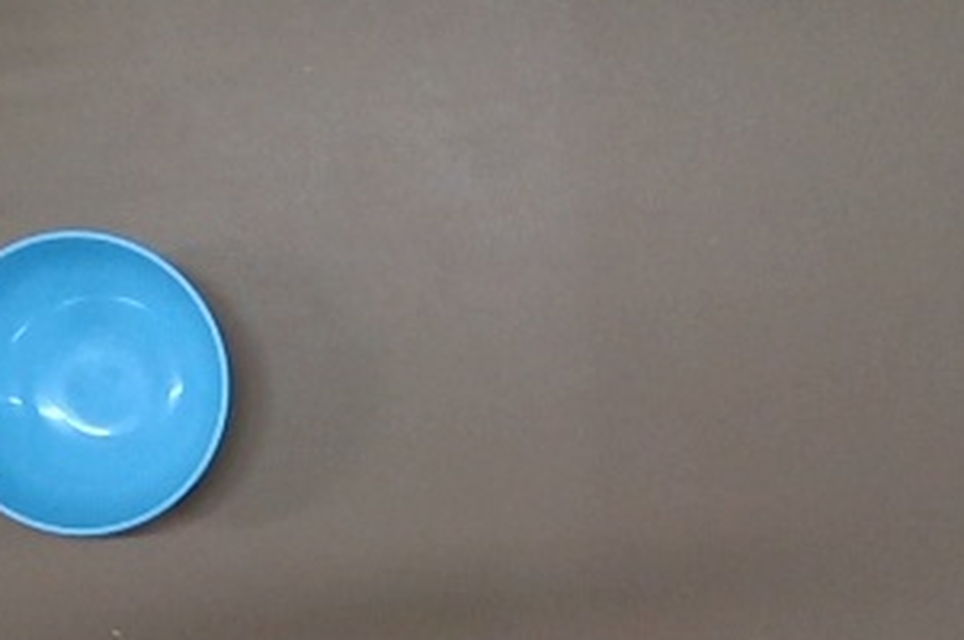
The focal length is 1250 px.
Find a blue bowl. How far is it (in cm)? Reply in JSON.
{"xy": [78, 382], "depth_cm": 58.9}
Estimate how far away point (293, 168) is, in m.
0.58
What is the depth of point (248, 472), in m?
0.60
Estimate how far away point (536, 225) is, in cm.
58.3
